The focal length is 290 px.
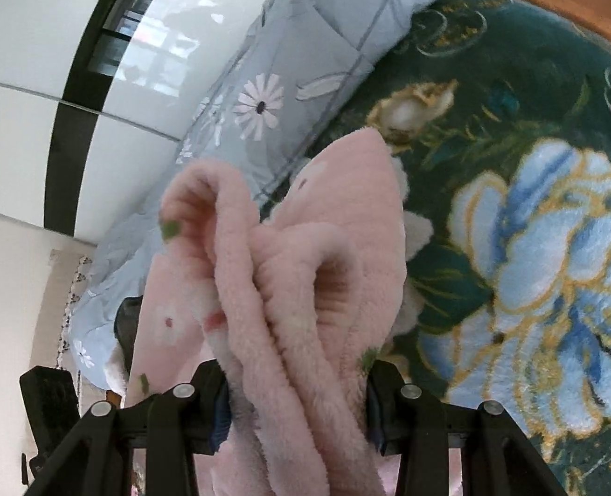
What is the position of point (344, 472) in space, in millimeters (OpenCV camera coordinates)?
(13, 68, 67)

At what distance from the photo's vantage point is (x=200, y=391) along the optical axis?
0.079 meters

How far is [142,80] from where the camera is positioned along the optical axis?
109.4 cm

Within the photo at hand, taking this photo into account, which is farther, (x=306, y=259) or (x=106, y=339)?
(x=106, y=339)

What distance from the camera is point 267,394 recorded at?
0.241 ft

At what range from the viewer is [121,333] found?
2.229 feet

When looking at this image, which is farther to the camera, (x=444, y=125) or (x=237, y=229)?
(x=444, y=125)

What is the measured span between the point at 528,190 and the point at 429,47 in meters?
0.221

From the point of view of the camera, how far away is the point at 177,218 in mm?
103

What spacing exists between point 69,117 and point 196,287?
1.961 metres

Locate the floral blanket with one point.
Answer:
(545, 221)

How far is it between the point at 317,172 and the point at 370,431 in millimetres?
130

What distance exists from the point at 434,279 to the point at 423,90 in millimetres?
200

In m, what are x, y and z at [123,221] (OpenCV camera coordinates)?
(-1.009, -0.156, 1.363)

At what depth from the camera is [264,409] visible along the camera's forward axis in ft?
0.238

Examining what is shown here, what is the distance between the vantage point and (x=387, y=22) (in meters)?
0.268

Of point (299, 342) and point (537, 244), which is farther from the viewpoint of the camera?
point (537, 244)

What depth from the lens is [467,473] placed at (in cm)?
5.3
